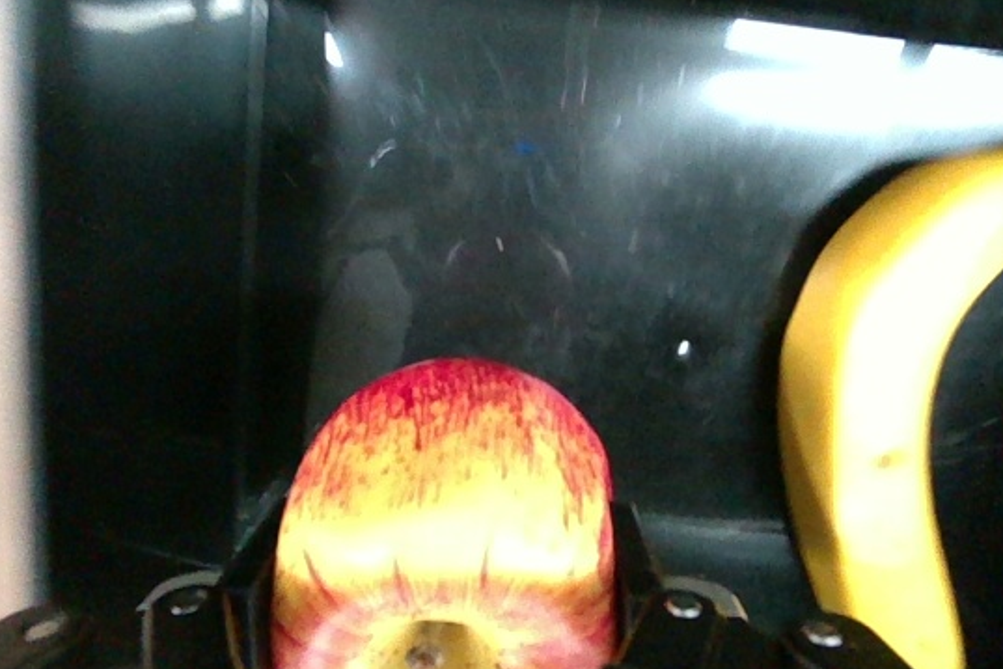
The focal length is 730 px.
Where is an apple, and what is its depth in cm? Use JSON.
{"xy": [446, 550], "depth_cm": 11.8}
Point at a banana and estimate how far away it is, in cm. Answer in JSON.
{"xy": [890, 293], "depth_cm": 19.6}
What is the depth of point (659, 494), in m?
0.253
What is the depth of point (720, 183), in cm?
22.7
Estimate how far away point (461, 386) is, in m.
0.143
